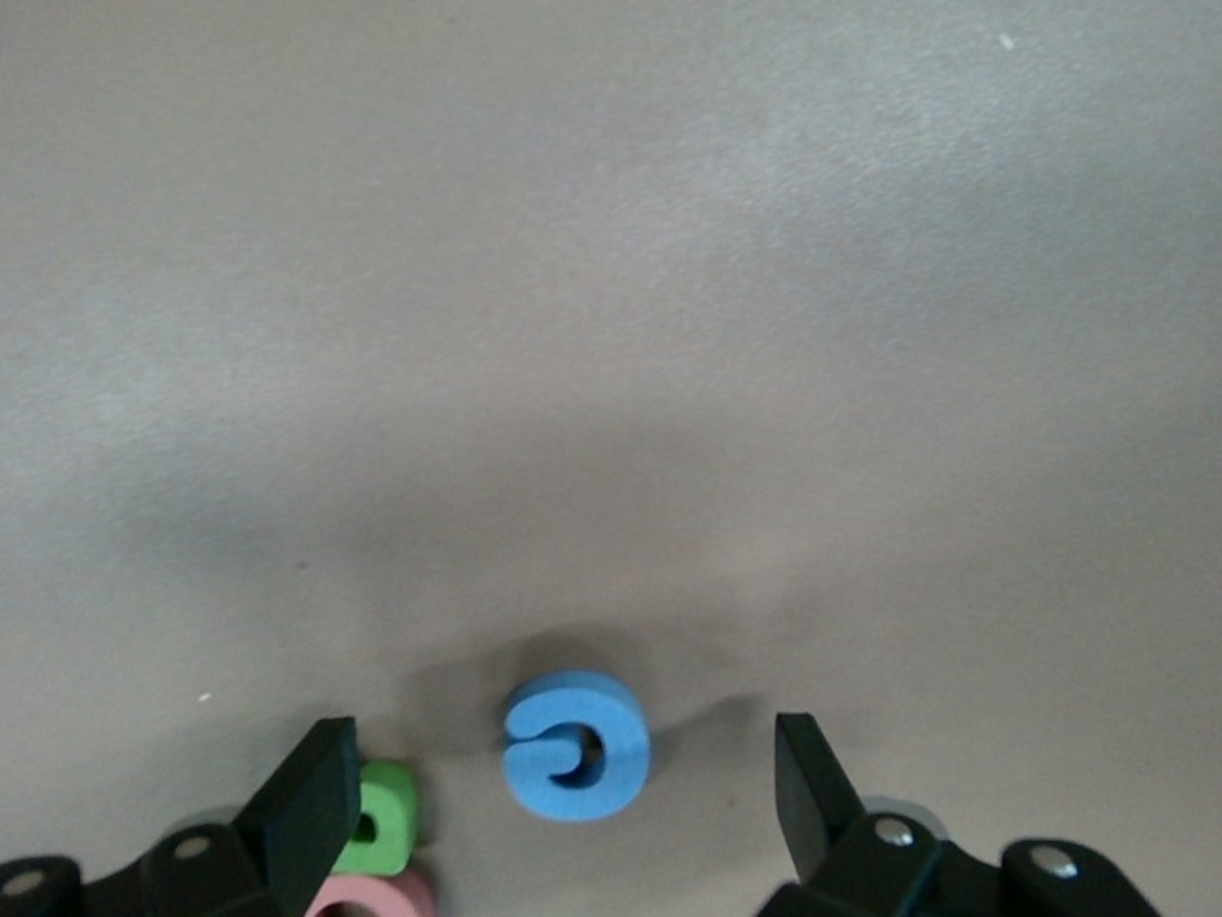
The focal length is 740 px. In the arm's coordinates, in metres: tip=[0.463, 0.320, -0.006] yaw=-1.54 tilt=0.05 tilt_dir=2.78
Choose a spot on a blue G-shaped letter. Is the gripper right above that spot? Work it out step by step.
Blue G-shaped letter: pixel (575, 725)
Going straight down, the gripper lands at: (566, 730)
Error right in the picture ≈ 0.003 m
Error up in the picture ≈ 0.003 m
Picture right, in the arm's axes = (cos(yaw), sin(yaw)) = (cos(-1.54), sin(-1.54)) = (0.031, -1.000)
Picture up, in the arm's axes = (-sin(yaw), cos(yaw)) = (1.000, 0.031)
Move = error right * picture right + error up * picture up = 0.003 * (0.031, -1.000) + 0.003 * (1.000, 0.031) = (0.003, -0.003) m
Target = tip + move = (0.463, 0.320) + (0.003, -0.003) = (0.466, 0.317) m
Distance to move = sqrt(0.003^2 + (-0.003)^2) = 0.004 m
Lined up (within 0.02 m)? 0.004 < 0.02, so yes
